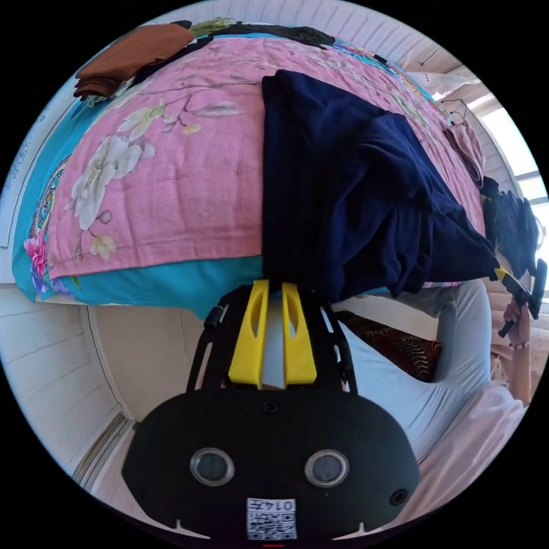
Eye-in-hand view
The camera sees point (214, 174) at a depth of 14.0 cm.
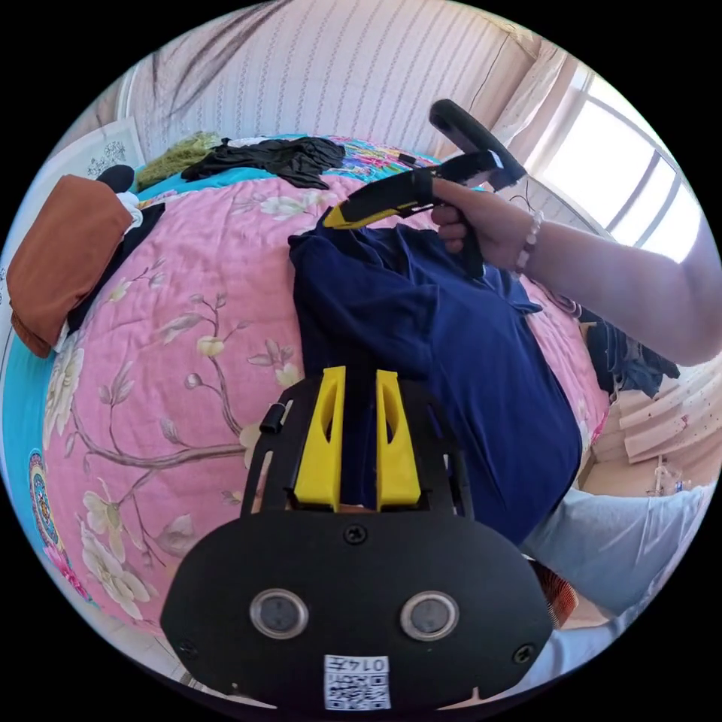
The camera sees point (254, 213) at a depth of 33.8 cm.
